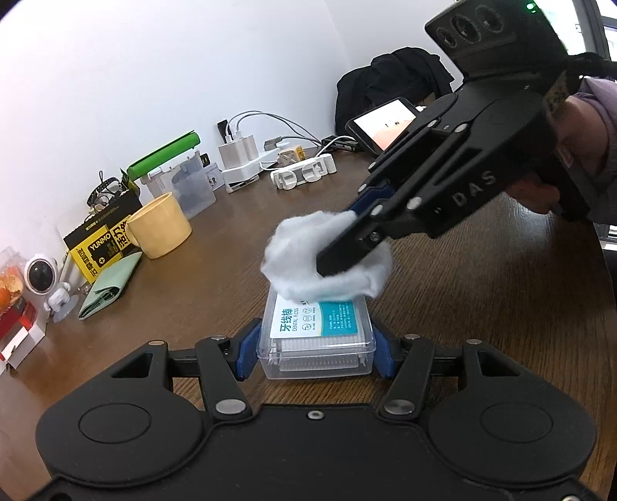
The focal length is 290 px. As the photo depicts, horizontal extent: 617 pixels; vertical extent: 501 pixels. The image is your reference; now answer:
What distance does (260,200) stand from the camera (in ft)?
1.547

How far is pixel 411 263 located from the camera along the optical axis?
8.53 inches

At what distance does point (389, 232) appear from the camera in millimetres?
137

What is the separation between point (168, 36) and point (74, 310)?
0.746 meters

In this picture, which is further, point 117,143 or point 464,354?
point 117,143

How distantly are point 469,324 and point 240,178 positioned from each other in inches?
21.67

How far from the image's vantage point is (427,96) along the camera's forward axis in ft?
3.029

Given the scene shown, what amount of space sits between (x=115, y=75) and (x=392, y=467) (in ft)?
2.765

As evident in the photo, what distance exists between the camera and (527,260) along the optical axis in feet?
0.562

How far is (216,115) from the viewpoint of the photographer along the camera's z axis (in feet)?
2.413

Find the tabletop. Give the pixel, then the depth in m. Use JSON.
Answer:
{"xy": [482, 308], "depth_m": 0.156}

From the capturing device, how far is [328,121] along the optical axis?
109.6 cm

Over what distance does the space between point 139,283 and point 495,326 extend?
0.437 meters

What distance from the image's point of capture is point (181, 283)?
0.319 m

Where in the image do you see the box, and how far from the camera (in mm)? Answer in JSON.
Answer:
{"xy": [318, 335], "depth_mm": 134}

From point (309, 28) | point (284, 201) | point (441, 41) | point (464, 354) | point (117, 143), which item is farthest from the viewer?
point (309, 28)

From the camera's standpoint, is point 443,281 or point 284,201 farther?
point 284,201

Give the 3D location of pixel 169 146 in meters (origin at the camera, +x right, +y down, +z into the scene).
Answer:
(-0.293, -0.214, 0.484)

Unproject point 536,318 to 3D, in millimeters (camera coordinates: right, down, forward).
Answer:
(131, 38, 132)
